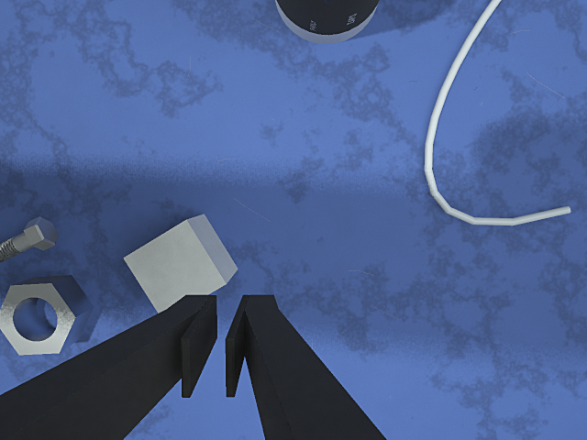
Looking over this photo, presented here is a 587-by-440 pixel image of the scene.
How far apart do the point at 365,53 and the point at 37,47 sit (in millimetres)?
181

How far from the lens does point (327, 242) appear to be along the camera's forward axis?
24.5 cm

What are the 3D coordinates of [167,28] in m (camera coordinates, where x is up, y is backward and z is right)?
(0.105, -0.237, -0.069)

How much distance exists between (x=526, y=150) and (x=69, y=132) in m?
0.25

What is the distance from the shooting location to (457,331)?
9.73 inches

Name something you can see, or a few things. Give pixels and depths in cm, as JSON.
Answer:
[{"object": "nut", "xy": [28, 322], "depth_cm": 24.5}, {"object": "bolt", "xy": [31, 236], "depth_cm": 23.4}, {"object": "cube", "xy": [182, 263], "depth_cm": 21.1}]

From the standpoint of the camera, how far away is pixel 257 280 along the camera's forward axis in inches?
9.76

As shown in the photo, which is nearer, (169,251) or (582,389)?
(169,251)

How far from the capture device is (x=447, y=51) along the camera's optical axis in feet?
0.77

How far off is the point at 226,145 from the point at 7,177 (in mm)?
126

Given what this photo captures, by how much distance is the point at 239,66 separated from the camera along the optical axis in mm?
238

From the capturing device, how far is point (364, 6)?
7.72 inches

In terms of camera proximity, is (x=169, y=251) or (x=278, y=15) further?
(x=278, y=15)

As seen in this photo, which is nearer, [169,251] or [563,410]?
[169,251]

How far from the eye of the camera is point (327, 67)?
23.6 cm

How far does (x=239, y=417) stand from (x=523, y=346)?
16.9 centimetres

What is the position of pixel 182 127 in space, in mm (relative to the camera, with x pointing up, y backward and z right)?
(51, -242, -62)

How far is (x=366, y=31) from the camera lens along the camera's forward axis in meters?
0.23
